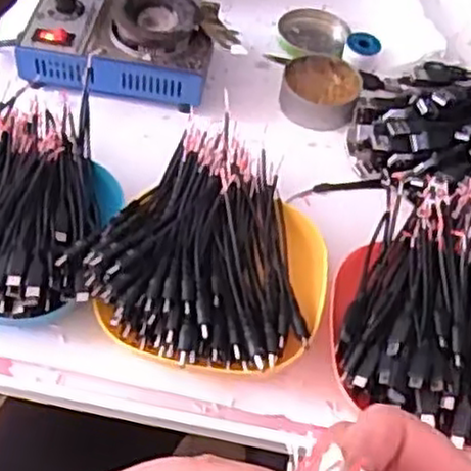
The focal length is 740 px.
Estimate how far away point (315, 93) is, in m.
0.594
